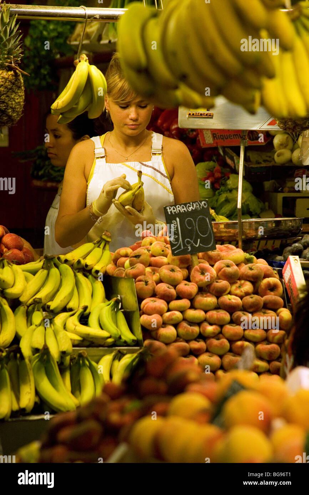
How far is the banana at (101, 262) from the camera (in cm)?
240.2
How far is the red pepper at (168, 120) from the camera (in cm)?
524.2
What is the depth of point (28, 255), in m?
3.086
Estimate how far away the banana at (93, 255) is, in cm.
243.2
